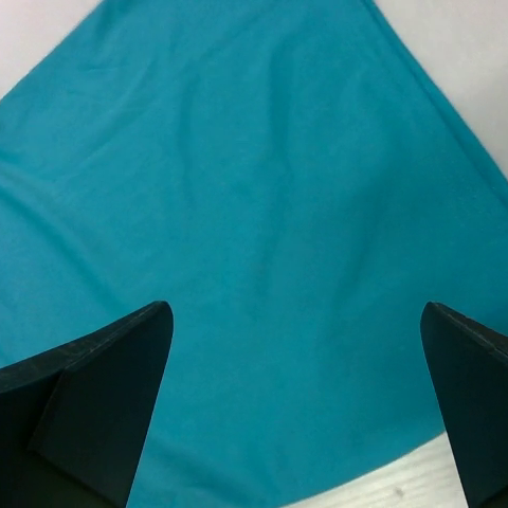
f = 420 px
Which way is the teal cloth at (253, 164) from the gripper, left or right?
left
What's the distance from my viewpoint to the teal cloth (m)?
0.290 metres
